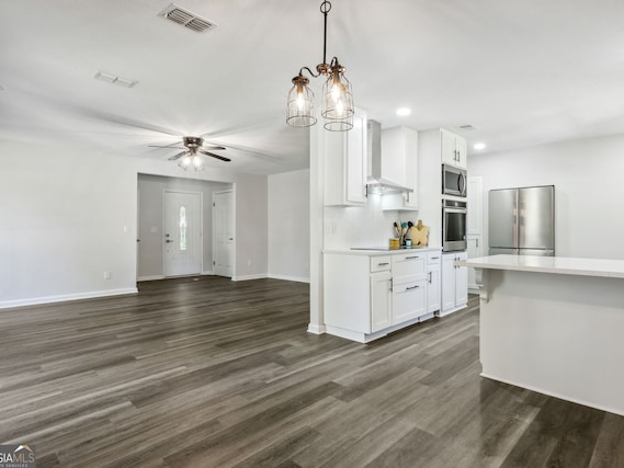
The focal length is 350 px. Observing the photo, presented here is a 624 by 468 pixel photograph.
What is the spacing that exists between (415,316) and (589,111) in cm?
304

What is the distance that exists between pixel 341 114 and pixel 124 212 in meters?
5.43

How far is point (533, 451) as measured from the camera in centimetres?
179

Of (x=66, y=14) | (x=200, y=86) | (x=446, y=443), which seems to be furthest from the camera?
(x=200, y=86)

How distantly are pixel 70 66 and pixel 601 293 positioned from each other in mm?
4259

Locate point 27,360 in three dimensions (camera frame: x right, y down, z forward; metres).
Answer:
(-2.50, 1.11, 3.15)

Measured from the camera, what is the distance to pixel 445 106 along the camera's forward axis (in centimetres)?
384

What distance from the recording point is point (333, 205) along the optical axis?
3.88 metres

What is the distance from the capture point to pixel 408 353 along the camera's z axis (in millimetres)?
3228

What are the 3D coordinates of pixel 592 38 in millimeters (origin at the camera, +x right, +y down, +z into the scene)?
(1963, -1364, 2441)

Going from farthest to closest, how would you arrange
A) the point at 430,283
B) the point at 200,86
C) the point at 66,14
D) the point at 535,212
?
the point at 535,212 > the point at 430,283 > the point at 200,86 > the point at 66,14

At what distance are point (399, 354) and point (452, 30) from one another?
2.61 meters

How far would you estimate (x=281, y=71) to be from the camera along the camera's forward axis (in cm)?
300

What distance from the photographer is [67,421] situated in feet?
6.98

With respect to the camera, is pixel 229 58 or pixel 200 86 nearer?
pixel 229 58

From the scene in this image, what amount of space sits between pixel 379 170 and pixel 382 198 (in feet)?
2.32

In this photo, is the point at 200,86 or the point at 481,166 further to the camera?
the point at 481,166

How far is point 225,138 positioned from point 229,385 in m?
3.73

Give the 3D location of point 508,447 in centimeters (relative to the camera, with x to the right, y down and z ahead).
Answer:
(101, 110, 181)

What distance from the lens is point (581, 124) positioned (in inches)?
174

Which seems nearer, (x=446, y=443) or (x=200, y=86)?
(x=446, y=443)

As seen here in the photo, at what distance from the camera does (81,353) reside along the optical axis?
3.31 m

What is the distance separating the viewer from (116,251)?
20.4 ft
